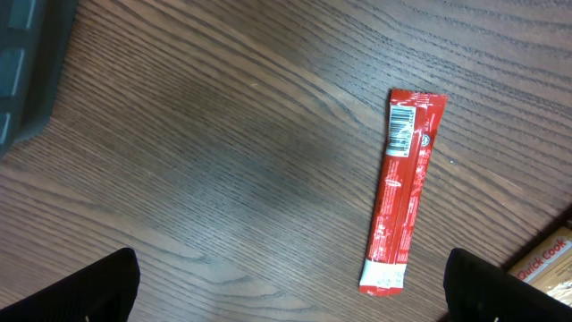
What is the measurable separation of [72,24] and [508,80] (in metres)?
0.283

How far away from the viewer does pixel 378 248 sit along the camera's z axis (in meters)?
0.215

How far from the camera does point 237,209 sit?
220 mm

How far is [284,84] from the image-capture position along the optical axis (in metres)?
0.191

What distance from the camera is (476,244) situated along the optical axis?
0.219 meters

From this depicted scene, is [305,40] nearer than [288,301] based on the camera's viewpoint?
Yes

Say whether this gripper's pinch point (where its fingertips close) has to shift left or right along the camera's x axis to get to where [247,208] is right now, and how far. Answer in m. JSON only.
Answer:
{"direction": "left", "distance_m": 0.029}

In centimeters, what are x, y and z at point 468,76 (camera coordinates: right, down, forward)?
(11.6, -5.5, 18.4)

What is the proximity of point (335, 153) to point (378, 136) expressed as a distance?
0.031 metres

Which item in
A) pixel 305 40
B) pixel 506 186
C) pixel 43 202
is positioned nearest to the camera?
pixel 305 40

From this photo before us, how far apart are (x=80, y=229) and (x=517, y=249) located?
342 millimetres

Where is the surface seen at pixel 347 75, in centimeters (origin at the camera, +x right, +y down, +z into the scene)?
(3.9, -5.6, 18.8)

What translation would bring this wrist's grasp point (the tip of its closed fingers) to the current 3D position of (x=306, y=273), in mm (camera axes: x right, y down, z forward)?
(16, 56, 138)

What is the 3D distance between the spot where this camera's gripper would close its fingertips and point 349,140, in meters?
0.123

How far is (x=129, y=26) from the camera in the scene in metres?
0.186

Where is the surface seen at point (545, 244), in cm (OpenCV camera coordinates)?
(18.6, 5.9, 20.6)

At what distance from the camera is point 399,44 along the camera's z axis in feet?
0.592

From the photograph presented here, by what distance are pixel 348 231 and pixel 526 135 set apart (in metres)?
0.138

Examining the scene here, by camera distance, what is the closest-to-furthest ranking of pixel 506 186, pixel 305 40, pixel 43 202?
pixel 305 40 < pixel 506 186 < pixel 43 202

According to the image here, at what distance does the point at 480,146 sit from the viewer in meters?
0.197

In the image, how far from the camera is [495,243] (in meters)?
0.218

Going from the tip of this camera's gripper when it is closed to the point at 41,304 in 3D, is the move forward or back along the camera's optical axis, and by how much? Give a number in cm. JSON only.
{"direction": "back", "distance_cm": 3.2}

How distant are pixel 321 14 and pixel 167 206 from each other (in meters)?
0.174

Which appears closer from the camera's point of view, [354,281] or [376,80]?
[376,80]

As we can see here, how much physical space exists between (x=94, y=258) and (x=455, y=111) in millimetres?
300

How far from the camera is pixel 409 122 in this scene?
18.8cm

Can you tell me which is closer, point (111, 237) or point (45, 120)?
point (45, 120)
